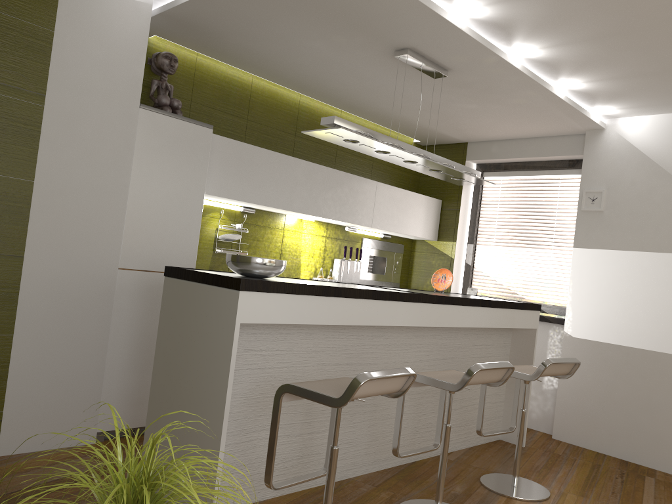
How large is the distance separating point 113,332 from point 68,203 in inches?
32.2

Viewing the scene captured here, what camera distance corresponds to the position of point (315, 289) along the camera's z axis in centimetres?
286

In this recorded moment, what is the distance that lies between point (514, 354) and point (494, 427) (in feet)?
1.98

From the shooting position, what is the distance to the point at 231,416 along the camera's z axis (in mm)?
2808

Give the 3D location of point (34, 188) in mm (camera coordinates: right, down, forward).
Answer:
(-1644, -345, 3173)

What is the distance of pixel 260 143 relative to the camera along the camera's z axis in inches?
190

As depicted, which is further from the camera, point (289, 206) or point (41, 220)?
point (289, 206)

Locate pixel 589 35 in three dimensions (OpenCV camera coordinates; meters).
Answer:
(1.48, -1.26, 3.40)

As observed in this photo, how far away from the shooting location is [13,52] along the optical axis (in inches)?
120

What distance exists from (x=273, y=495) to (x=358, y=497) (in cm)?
47

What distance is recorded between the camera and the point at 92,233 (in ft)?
11.2

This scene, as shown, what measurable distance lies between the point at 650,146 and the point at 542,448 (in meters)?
2.57

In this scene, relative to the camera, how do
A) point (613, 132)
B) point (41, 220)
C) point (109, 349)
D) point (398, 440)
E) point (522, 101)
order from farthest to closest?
point (613, 132), point (522, 101), point (109, 349), point (41, 220), point (398, 440)

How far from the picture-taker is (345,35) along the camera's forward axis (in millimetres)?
3605

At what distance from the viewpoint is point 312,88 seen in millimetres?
4780

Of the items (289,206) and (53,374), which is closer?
(53,374)

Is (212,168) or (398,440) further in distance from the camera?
(212,168)

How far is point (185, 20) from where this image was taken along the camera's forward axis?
12.0 ft

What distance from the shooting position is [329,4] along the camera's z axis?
3205mm

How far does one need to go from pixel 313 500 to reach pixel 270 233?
2.43 metres

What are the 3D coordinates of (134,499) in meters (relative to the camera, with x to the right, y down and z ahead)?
(-0.40, 0.49, 1.14)

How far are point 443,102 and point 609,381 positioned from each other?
8.62 ft

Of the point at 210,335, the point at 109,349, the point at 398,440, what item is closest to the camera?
the point at 210,335
